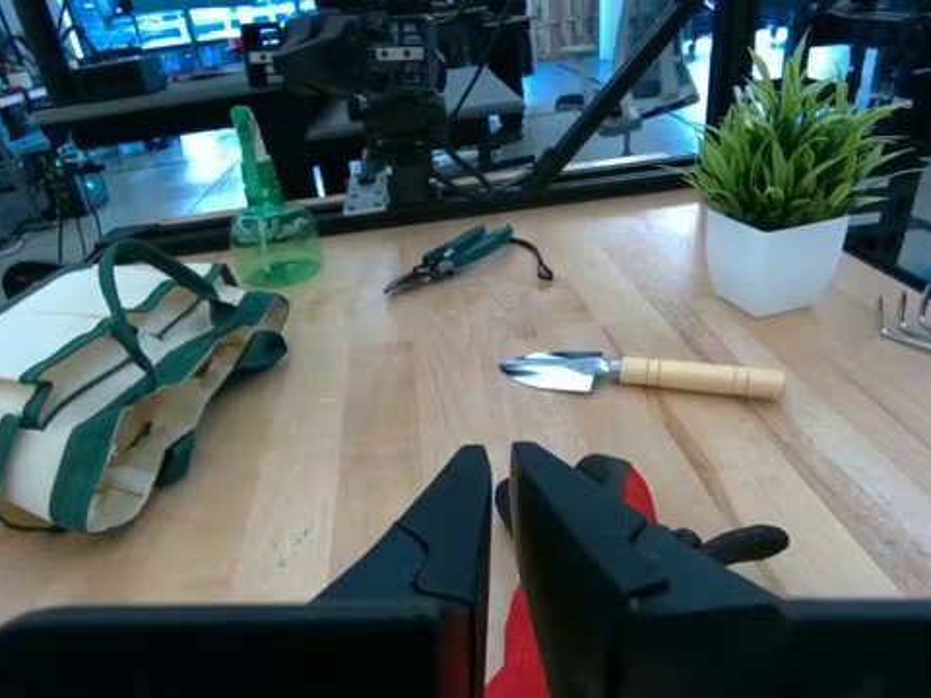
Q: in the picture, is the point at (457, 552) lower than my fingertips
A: Yes
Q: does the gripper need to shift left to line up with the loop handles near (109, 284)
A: Yes
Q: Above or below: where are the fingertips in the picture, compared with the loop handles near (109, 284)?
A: Below
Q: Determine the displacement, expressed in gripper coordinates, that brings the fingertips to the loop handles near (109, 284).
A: Left: 7.9 inches, down: 1.2 inches, forward: 10.2 inches
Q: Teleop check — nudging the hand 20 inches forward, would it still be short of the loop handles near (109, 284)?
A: No
